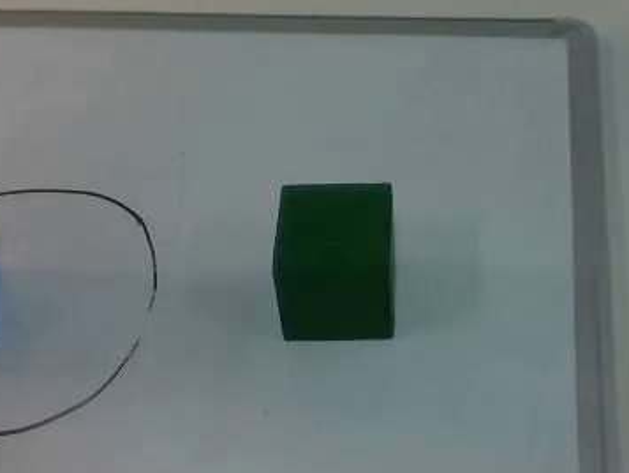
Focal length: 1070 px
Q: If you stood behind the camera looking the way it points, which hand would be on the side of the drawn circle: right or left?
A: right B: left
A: B
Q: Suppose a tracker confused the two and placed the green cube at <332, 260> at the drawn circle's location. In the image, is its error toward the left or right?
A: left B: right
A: A
